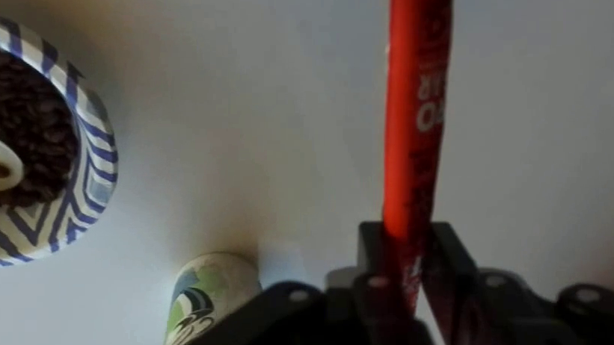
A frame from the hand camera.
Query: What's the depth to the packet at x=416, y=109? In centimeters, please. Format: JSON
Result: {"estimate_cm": 12.9}
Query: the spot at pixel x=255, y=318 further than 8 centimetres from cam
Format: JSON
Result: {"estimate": true}
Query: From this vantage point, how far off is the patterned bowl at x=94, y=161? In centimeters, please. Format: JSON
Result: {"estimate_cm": 26.9}
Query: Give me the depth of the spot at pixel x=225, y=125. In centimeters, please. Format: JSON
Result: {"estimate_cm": 31.3}
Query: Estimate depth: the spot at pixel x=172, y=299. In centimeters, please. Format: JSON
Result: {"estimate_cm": 35.5}
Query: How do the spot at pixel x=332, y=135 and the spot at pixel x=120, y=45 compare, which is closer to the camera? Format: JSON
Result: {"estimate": "spot at pixel x=120, y=45"}
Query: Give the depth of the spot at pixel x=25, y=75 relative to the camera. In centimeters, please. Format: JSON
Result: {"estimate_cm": 26.5}
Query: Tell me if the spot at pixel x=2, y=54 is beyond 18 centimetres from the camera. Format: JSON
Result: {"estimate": true}
